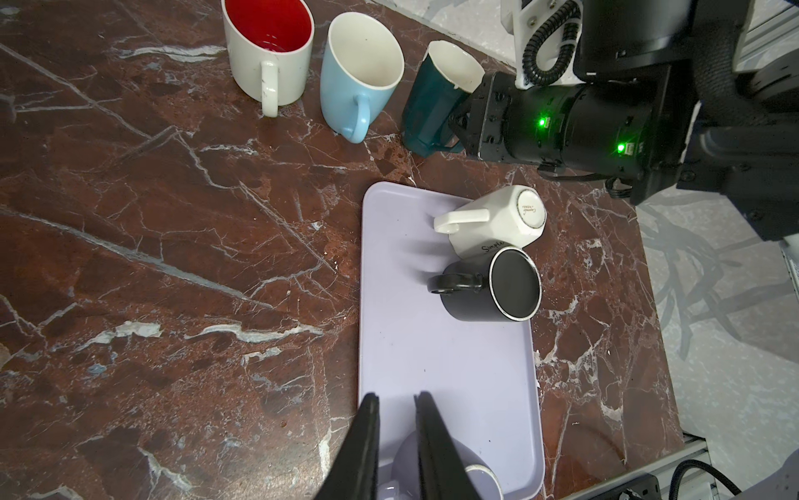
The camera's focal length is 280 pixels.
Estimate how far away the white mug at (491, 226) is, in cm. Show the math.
True size ≈ 12.4 cm
Edge pixels: (451, 244), (542, 204)
Size in the image = √((542 - 451)² + (244 - 204)²) = 99 px
Distance = focal length × true size / size in the image = 280 × 12.4 / 99 = 35.1 cm
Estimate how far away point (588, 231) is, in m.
0.566
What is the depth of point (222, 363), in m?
0.270
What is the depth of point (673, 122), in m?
0.166
